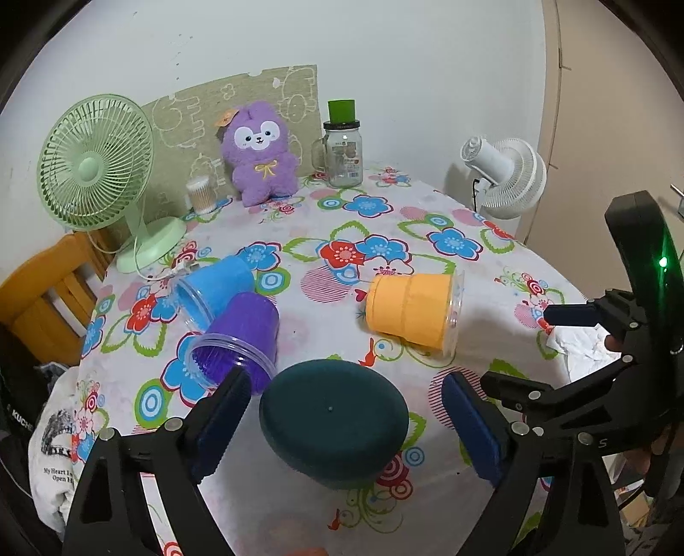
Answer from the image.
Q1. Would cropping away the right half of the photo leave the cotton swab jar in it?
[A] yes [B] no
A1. A

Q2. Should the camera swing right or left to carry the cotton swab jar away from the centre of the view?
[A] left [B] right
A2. B

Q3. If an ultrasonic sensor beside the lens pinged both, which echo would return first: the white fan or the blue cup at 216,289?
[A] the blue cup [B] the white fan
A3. A

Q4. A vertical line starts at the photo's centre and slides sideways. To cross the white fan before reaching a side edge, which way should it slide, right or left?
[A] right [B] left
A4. A

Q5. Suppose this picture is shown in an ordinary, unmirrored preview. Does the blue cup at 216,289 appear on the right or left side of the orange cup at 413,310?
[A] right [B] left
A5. B

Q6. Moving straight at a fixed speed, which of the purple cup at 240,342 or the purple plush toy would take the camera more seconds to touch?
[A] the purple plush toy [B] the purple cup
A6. A

